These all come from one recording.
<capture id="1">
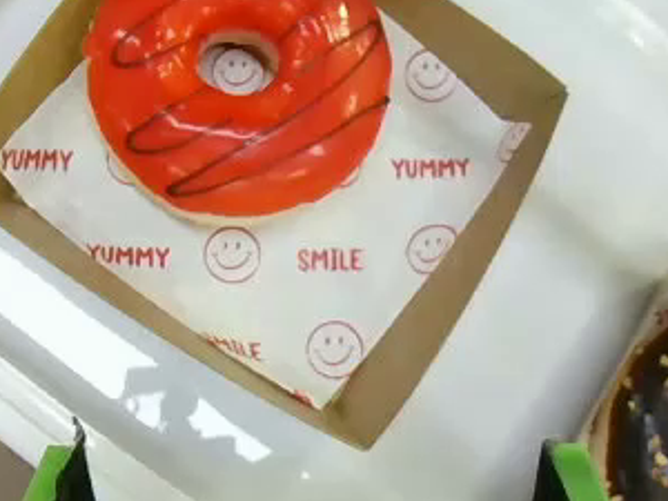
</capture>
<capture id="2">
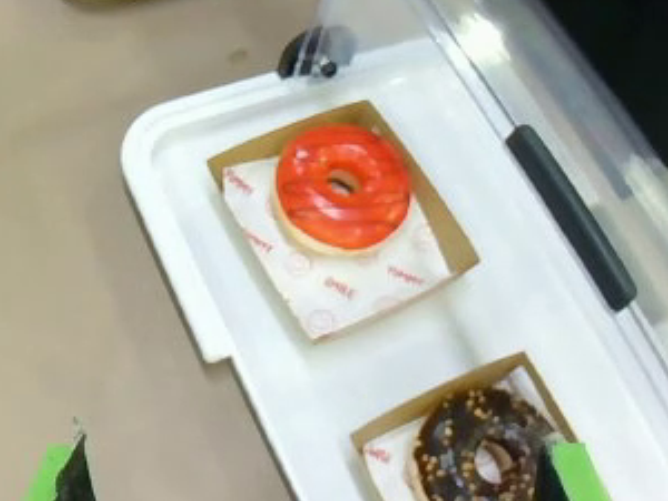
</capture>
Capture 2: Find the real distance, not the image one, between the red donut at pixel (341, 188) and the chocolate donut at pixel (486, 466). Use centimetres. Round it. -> around 20 centimetres
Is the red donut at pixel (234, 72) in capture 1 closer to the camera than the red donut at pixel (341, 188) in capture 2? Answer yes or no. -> yes
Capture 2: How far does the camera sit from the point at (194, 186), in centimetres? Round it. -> around 52 centimetres
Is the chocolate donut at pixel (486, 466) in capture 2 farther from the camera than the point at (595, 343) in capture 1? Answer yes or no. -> yes
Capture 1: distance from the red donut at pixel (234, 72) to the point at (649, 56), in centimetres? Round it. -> around 16 centimetres
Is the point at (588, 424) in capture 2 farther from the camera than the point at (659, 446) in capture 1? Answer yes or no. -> yes
